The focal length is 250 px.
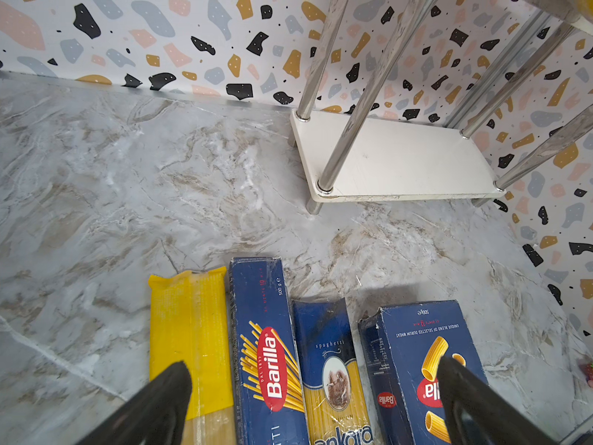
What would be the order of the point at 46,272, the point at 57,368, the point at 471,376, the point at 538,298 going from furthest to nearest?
the point at 538,298 → the point at 46,272 → the point at 57,368 → the point at 471,376

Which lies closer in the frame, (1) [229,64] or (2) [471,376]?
(2) [471,376]

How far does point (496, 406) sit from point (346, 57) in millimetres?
629

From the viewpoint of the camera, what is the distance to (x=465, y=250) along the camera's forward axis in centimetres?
51.1

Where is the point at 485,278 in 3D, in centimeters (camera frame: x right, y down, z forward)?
(39.6, 11.0, 48.6)

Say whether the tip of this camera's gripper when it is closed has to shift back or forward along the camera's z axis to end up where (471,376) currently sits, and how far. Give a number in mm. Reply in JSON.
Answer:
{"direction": "back", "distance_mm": 18}

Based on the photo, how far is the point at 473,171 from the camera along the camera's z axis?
549 mm

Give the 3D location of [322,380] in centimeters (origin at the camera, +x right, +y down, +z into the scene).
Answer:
(3.3, 18.3, 30.1)

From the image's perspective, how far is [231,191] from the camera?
0.437 meters

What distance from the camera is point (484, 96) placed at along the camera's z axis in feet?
2.224

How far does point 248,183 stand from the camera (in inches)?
17.89

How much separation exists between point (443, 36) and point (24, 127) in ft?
2.612

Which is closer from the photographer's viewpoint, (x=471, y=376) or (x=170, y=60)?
(x=471, y=376)

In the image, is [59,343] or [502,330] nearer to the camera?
[59,343]

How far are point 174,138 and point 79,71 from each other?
188mm

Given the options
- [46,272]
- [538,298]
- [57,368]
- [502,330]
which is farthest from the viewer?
[538,298]

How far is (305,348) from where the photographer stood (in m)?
0.317

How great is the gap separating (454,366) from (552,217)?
0.749 meters

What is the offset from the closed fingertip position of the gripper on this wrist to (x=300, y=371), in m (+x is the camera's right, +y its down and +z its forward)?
(-0.001, 0.120, 0.212)

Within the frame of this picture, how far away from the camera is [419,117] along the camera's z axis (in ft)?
2.433

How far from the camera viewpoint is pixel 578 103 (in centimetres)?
51.2

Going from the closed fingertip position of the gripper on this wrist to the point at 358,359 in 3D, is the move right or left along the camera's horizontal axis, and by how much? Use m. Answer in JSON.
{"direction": "right", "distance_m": 0.083}

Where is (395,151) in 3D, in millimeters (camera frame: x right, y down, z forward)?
(205, -135, 502)

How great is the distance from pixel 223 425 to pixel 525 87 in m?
0.905

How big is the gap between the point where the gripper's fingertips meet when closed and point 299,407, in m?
0.229

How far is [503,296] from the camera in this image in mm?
474

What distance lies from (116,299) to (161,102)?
0.348 m
